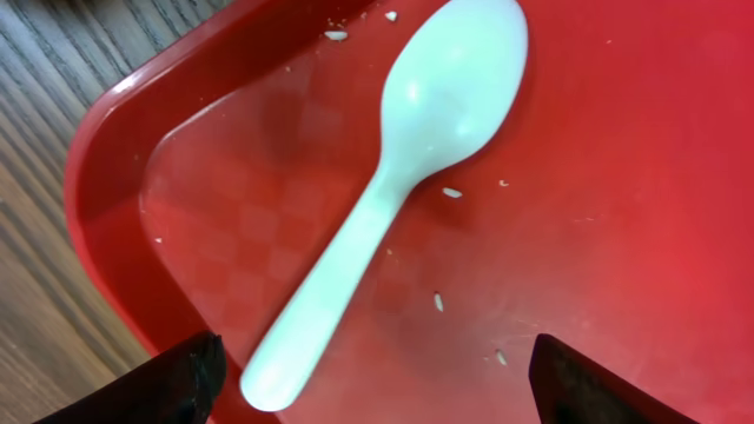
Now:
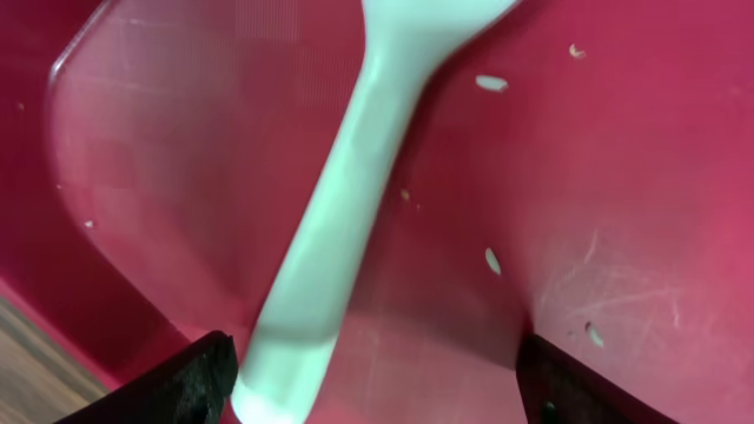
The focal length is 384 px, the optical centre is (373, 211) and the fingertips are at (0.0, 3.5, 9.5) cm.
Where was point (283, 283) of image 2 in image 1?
[297, 301]
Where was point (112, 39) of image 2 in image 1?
[209, 125]
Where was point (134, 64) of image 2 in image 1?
[220, 142]
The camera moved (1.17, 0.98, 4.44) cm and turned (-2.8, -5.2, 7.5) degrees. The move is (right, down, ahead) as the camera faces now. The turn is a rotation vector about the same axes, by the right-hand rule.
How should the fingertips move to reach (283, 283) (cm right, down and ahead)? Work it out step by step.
Match in image 1: (297, 301)
Lens distortion: small
Corrected for the turn = (297, 301) rotated by (2.8, 5.2, -7.5) degrees = (344, 287)
Parallax in x = 344 − 283 = 61 px
Pixels from centre = 344 − 373 = -29 px
Depth = (focal length × move right − pixels from centre × move ahead) / parallax = (384 × 1.17 − (-29) × 4.44) / 61 = (449.28 − (-128.76)) / 61 = 578.04 / 61 = 9.5 cm
Right of the camera = (x − centre x) × depth / focal length = (283 − 373) × 9.5 / 384 = -2.2 cm
Down from the camera = (y − centre y) × depth / focal length = (283 − 211) × 9.5 / 384 = 1.8 cm
From the fingertips = (right, down, depth) − fingertips = (-2.2, 1.8, 9.5) − (0.0, 3.5, 9.5) = (-2.2, -1.7, 0.0) cm
Between the fingers? maybe
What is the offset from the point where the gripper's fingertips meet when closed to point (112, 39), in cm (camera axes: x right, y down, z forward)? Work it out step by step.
Match in image 1: (209, 125)
Lens distortion: small
Corrected for the turn = (209, 125) rotated by (2.8, 5.2, -7.5) degrees = (237, 128)
Parallax in x = 237 − 112 = 125 px
Pixels from centre = 237 − 373 = -136 px
Depth = (focal length × move right − pixels from centre × move ahead) / parallax = (384 × 1.17 − (-136) × 4.44) / 125 = (449.28 − (-603.84)) / 125 = 1053.12 / 125 = 8.4 cm
Right of the camera = (x − centre x) × depth / focal length = (112 − 373) × 8.4 / 384 = -5.7 cm
Down from the camera = (y − centre y) × depth / focal length = (39 − 211) × 8.4 / 384 = -3.8 cm
From the fingertips = (right, down, depth) − fingertips = (-5.7, -3.8, 8.4) − (0.0, 3.5, 9.5) = (-5.7, -7.3, -1.1) cm
Between the fingers? no
